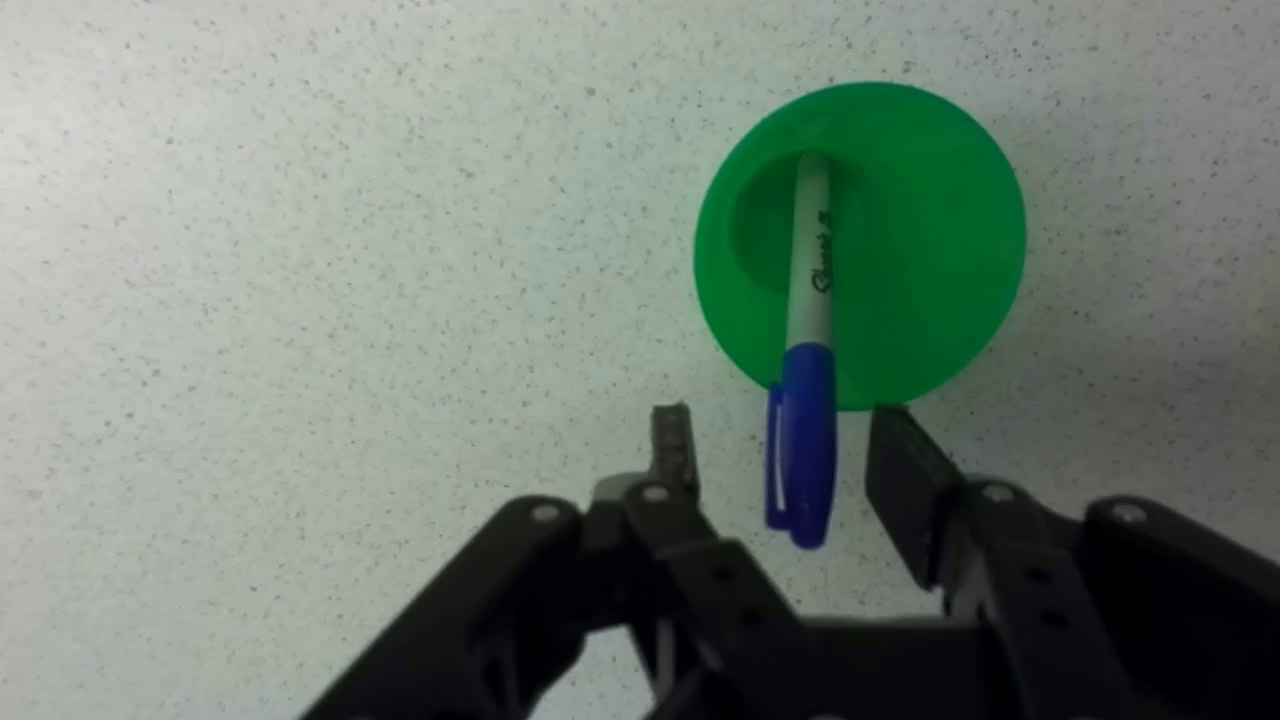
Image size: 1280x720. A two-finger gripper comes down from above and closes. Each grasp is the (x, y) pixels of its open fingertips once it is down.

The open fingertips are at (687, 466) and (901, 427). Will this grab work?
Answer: Yes

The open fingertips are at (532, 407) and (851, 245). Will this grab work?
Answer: No

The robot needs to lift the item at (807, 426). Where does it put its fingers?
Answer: [[695, 357], [1033, 210]]

